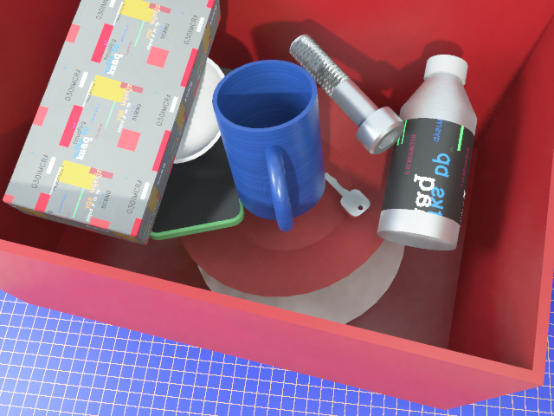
Question: How far back from the lens is the mug at [291, 141]?
Answer: 349 millimetres

Question: Next: the key at [350, 198] or the bottle at [431, 160], which is closer to the camera?
Answer: the bottle

Question: What's the camera's distance to the bolt at [349, 97]?
Answer: 395 millimetres

Question: How far away from the viewer does pixel [210, 266] sit?
Answer: 440 millimetres

